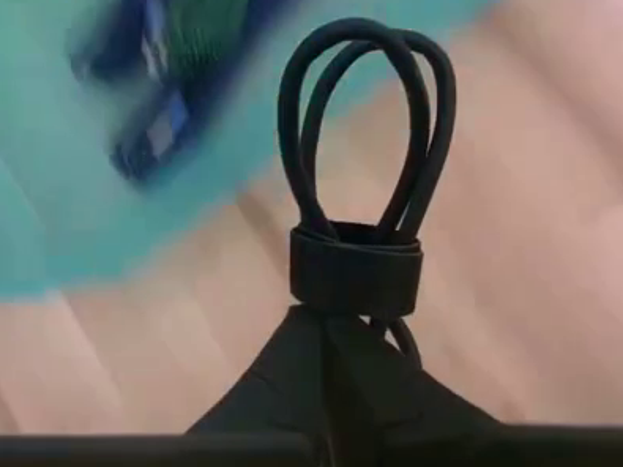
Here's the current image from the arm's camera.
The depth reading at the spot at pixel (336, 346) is 84 mm.
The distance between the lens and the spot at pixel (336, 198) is 213 mm.
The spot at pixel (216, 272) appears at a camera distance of 211 mm.
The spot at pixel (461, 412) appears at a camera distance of 65 mm.
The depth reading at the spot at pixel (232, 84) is 219 mm.
